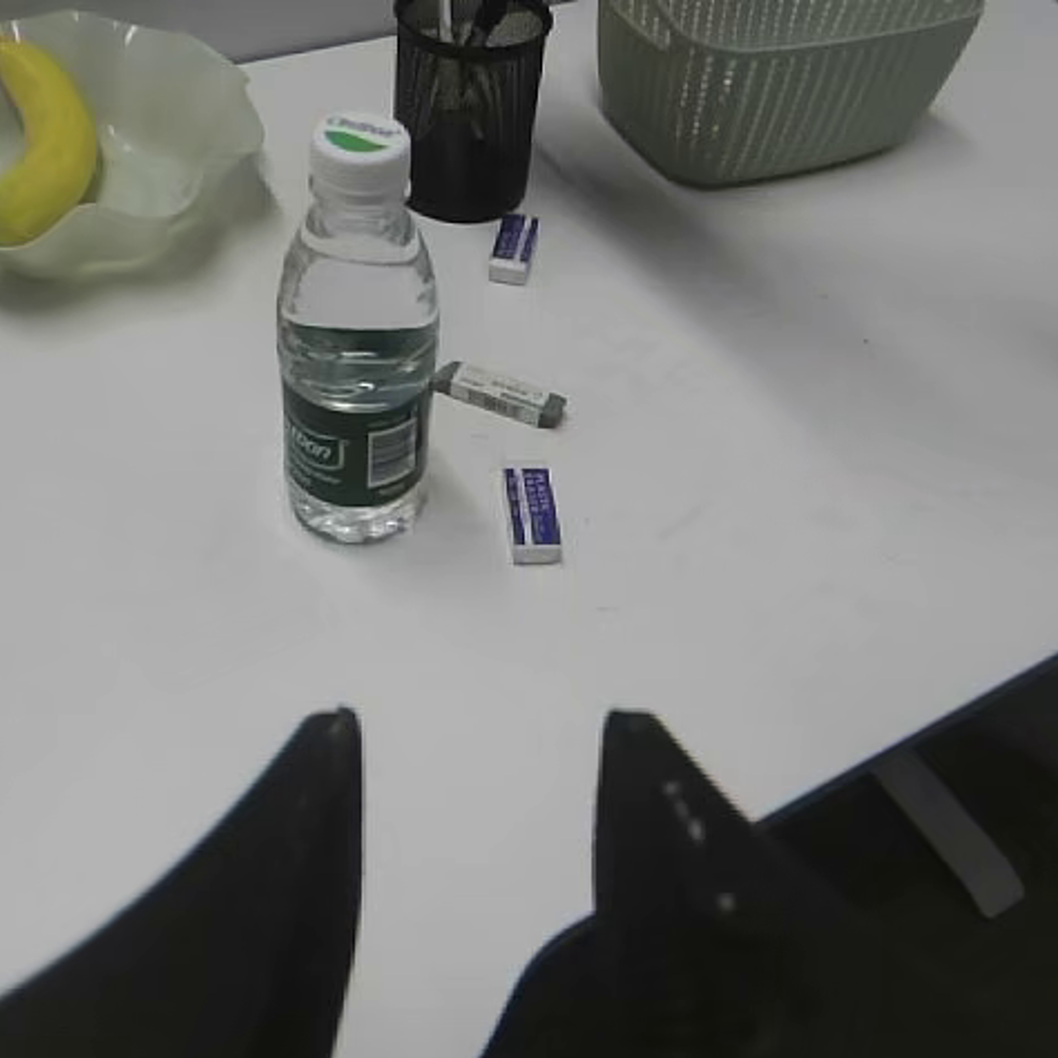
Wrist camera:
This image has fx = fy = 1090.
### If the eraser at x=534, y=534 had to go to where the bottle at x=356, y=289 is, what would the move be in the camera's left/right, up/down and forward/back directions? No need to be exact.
left: 0.07 m, up: 0.08 m and back: 0.08 m

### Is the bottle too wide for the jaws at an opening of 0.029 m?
yes

